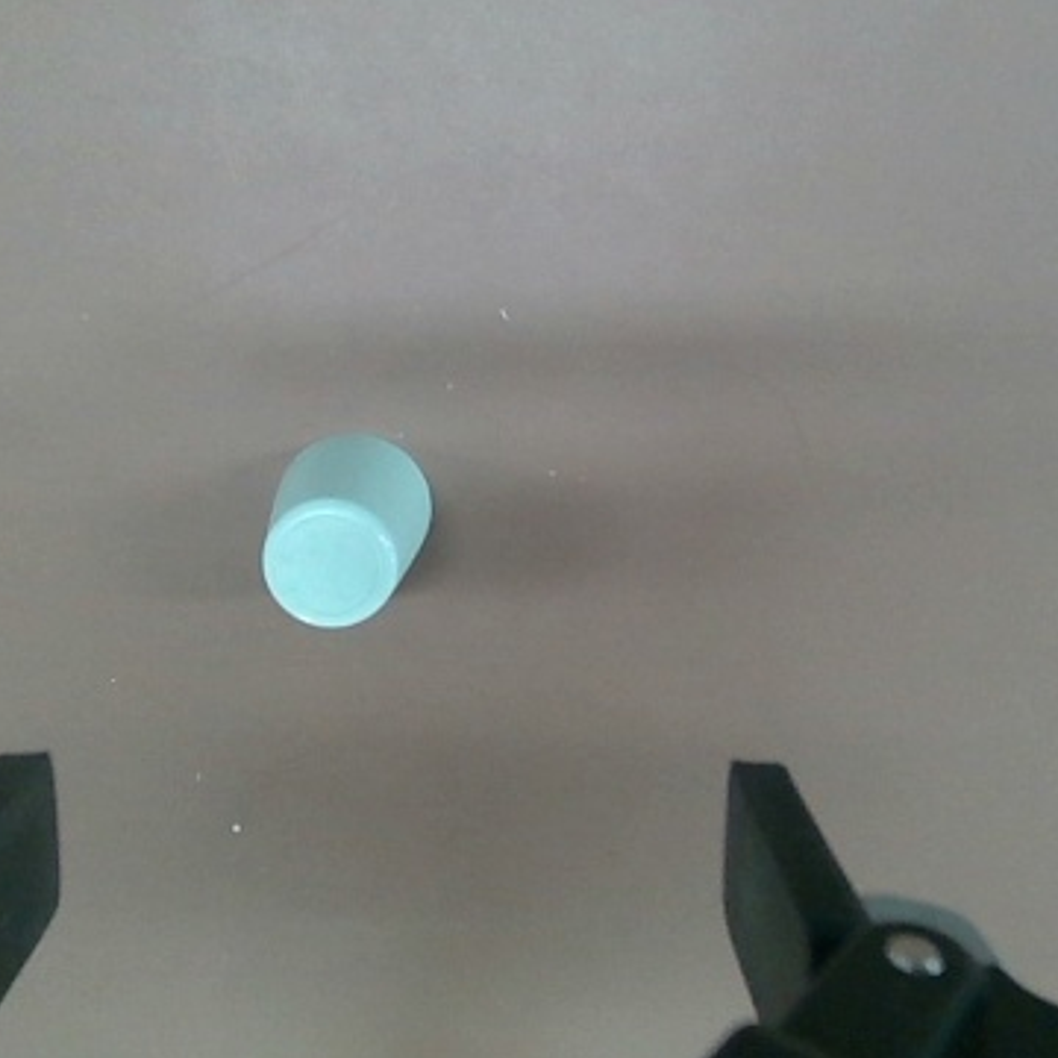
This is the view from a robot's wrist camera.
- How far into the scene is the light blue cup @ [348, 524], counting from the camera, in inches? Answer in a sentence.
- Along the camera's viewing axis, the light blue cup @ [348, 524] is 18.4 inches out.
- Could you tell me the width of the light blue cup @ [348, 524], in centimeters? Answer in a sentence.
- The real width of the light blue cup @ [348, 524] is roughly 6.4 centimeters.
